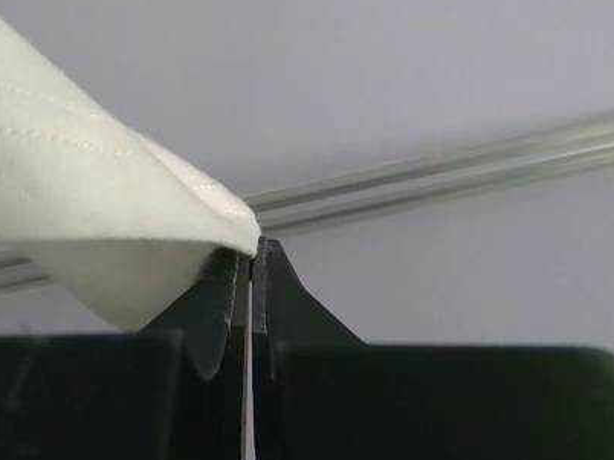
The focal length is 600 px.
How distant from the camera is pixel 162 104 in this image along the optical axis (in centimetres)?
42.8

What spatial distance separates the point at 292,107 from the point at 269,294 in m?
0.356

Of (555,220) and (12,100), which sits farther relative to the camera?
(555,220)

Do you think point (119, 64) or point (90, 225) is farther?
point (119, 64)

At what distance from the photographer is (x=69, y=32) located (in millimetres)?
370

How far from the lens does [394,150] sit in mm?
501

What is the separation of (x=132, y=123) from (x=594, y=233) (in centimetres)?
36.5

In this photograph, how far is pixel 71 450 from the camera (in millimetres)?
32

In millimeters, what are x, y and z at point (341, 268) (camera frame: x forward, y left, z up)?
(500, -27, -30)

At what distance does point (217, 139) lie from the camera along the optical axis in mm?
463

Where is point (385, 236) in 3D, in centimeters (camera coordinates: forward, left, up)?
(50.9, -6.5, -0.4)

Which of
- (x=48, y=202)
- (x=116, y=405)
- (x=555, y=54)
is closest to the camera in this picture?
(x=116, y=405)

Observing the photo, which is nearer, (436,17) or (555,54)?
(436,17)

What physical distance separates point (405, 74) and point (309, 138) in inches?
3.56

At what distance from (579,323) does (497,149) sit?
14.9 centimetres

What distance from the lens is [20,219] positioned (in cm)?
10.5

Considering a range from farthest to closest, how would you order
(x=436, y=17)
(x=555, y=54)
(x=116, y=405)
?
1. (x=555, y=54)
2. (x=436, y=17)
3. (x=116, y=405)

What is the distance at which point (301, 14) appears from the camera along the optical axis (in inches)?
14.83

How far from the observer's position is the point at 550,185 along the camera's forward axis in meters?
0.505

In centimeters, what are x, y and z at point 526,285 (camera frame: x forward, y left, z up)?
(46.7, -16.4, -4.0)

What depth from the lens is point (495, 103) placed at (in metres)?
0.467

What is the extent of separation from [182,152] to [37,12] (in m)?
0.154

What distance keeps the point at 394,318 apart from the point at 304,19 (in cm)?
23.2
